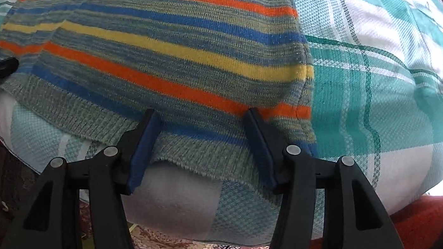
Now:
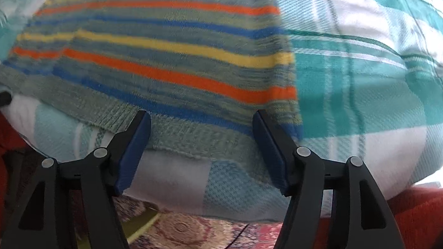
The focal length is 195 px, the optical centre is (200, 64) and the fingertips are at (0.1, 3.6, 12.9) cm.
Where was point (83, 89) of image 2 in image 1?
[67, 96]
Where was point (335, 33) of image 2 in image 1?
[352, 43]
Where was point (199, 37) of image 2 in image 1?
[205, 40]
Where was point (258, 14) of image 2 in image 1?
[274, 15]
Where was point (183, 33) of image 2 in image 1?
[186, 34]
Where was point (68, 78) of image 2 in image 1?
[50, 80]
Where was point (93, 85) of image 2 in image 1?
[79, 92]
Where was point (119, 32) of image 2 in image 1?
[110, 27]
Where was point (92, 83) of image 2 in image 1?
[77, 89]
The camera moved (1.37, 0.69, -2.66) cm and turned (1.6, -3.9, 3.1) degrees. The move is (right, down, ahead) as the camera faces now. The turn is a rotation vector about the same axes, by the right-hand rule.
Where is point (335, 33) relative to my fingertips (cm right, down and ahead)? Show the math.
Same point in image 1: (352, 43)
Lens distortion: too large to triangulate
Depth by eye ≈ 14.7 cm
Right of the camera ≈ 12.5 cm
Down from the camera ≈ -2.8 cm
Offset = (right, down, depth) − fingertips = (12.5, -2.8, 14.7) − (0.1, 3.6, 12.9) = (12.4, -6.4, 1.8) cm
Between the fingers? no
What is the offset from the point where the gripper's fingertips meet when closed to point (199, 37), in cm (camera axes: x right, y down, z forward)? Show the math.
Same point in image 1: (205, 40)
Lens distortion: small
Without the rotation = (205, 40) rotated by (-1.6, 3.9, -3.1) degrees = (217, 45)
Disparity in x = 217 − 199 = 18 px
Pixels from centre = 217 − 200 = 17 px
Depth = (focal length × move right − pixels from centre × move ahead) ÷ disparity = (195 × 1.37 − 17 × (-2.66)) ÷ 18 = (267.15 − (-45.22)) ÷ 18 = 312.37 ÷ 18 = 17.4 cm
Right of the camera = (x − centre x) × depth ÷ focal length = (199 − 200) × 17.4 ÷ 195 = -0.1 cm
Down from the camera = (y − centre y) × depth ÷ focal length = (37 − 64) × 17.4 ÷ 195 = -2.4 cm
Offset = (right, down, depth) − fingertips = (-0.1, -2.4, 17.4) − (0.1, 3.6, 12.9) = (-0.2, -6.0, 4.5) cm
Between the fingers? no
